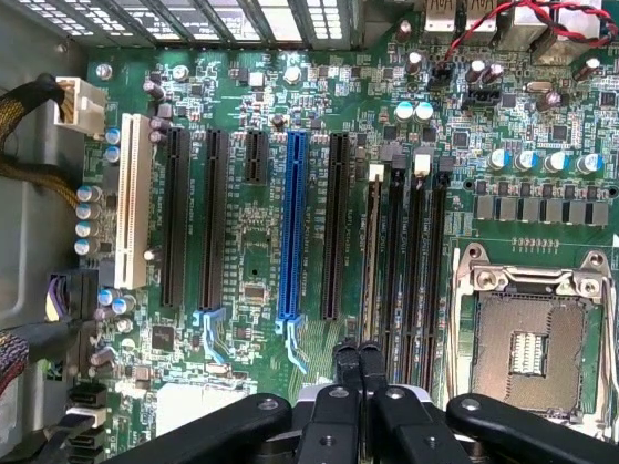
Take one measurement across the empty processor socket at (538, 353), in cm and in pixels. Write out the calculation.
Real size ~ 4.6 cm
Edges: (477, 349), (576, 356)
Size in pixels = sqrt((576 - 477)**2 + (356 - 349)**2) = 99 px
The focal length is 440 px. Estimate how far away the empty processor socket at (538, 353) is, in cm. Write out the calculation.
Distance = focal length * real size / size in pixels = 440 * 4.6 / 99 = 20.4 cm
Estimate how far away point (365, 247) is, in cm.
21.4
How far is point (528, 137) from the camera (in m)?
0.206
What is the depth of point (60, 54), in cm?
21.8
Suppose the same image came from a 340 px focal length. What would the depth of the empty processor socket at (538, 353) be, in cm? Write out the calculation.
Distance = focal length * real size / size in pixels = 340 * 4.6 / 99 = 15.8 cm
